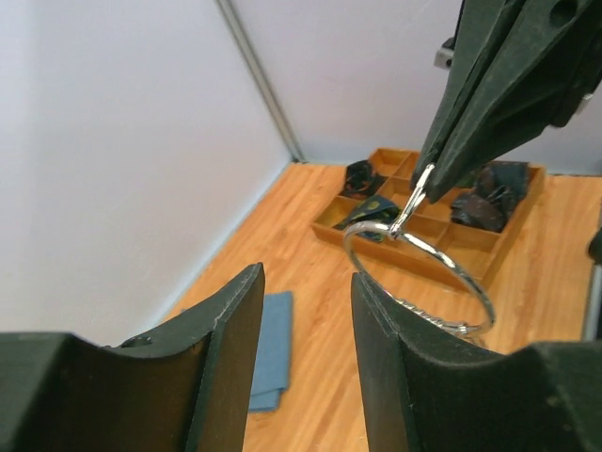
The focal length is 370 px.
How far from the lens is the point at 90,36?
0.631 metres

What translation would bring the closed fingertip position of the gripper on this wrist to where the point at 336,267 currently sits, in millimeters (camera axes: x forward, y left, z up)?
(558, -57, -55)

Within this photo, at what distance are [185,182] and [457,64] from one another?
0.749 m

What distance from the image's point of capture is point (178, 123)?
785 mm

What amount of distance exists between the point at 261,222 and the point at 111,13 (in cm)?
50.8

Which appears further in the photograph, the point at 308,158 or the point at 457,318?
the point at 308,158

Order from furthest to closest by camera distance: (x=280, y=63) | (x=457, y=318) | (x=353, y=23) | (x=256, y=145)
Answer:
1. (x=256, y=145)
2. (x=280, y=63)
3. (x=353, y=23)
4. (x=457, y=318)

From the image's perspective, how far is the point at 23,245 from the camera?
1.962 ft

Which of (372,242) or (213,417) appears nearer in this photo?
(213,417)

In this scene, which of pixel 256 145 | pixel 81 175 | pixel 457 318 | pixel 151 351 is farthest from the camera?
pixel 256 145

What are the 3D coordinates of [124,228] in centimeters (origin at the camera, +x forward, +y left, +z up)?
(72.5, 36.2, 0.2)

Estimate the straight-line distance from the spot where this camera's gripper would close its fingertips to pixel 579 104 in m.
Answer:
0.151

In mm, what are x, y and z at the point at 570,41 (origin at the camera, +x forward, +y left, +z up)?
(150, -109, 77)

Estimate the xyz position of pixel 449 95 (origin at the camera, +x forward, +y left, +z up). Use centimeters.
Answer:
(15.1, -5.9, 5.5)

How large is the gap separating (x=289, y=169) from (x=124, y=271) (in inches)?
19.56

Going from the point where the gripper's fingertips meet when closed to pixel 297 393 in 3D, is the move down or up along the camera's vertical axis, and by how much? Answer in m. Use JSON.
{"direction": "down", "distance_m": 0.231}

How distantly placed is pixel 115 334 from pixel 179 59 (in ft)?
1.907

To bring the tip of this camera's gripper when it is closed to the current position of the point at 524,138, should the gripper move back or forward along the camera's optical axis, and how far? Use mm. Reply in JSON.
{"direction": "forward", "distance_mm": 28}

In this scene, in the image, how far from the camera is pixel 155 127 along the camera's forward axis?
2.447ft

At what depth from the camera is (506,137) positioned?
17.3 cm

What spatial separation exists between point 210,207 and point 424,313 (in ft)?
1.797

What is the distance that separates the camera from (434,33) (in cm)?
65.2

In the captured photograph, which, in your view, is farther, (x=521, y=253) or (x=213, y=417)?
(x=521, y=253)

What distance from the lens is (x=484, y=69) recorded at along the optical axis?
146 mm

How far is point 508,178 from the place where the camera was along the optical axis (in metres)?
0.599

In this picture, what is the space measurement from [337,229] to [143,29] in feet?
1.762

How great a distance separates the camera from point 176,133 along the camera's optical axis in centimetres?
78.4
